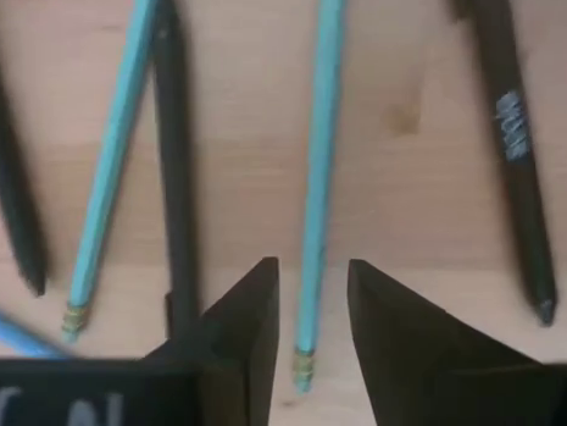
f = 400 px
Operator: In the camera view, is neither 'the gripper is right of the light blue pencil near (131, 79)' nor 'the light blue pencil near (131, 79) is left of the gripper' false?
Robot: yes
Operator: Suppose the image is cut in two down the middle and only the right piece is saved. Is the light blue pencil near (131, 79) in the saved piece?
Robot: no
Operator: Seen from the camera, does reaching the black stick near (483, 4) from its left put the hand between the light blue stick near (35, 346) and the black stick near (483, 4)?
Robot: yes
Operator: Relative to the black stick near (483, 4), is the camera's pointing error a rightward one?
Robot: no
